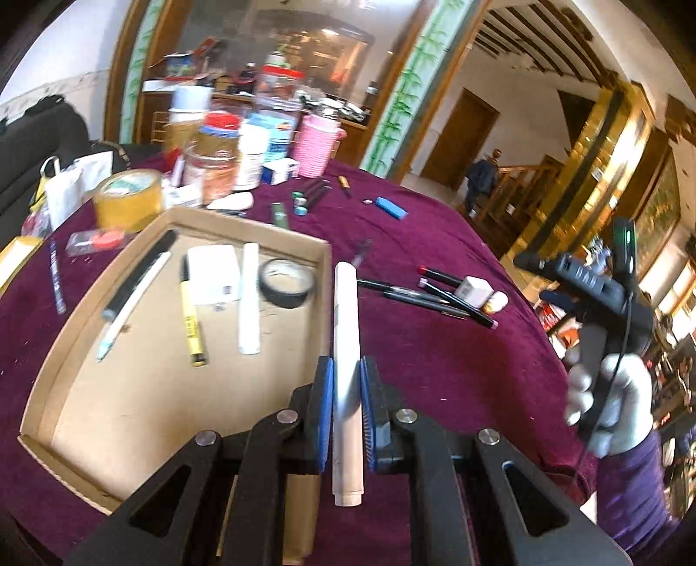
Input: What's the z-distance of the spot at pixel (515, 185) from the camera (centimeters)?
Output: 285.3
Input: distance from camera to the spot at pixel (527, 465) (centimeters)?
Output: 4.9
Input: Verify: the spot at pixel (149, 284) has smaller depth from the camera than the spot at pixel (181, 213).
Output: Yes
